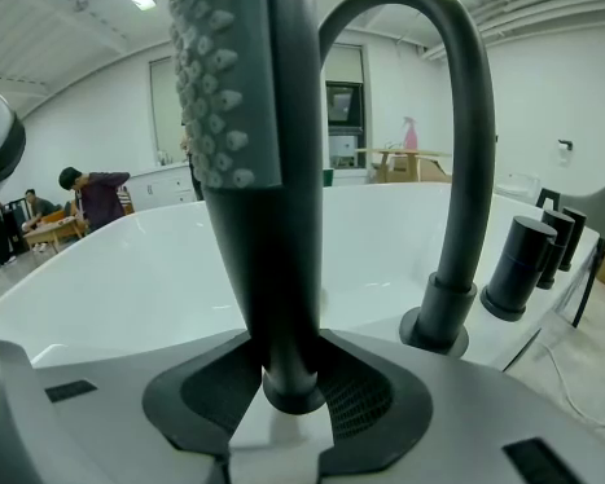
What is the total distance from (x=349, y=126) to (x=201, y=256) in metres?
3.028

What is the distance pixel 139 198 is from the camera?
2.055 meters

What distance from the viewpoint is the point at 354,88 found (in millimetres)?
2525

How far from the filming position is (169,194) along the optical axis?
2121mm

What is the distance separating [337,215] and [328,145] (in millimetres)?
2386

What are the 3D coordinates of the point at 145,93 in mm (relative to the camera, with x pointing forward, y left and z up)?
(1892, 2230, 2102)

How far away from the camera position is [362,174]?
116.92 inches

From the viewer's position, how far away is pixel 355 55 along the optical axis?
227.9 cm

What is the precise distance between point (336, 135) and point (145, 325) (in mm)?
3180

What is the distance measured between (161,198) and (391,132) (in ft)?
11.319

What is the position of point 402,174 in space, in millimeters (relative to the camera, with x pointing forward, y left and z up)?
(2153, -1209, 810)

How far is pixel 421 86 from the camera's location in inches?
95.55

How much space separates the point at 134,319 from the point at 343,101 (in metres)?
3.428

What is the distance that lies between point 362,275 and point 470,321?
1.519 feet

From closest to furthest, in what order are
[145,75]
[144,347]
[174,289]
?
1. [144,347]
2. [174,289]
3. [145,75]

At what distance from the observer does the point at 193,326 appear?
2.224 feet

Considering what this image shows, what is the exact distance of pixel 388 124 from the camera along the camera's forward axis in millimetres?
2630

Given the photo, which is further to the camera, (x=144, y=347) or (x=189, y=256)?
(x=189, y=256)

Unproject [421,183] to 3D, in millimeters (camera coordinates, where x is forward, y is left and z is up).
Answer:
(790, -540, 261)

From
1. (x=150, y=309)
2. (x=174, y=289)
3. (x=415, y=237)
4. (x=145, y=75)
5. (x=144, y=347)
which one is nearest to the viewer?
(x=144, y=347)

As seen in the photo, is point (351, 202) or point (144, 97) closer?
point (351, 202)

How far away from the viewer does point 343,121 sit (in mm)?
2731
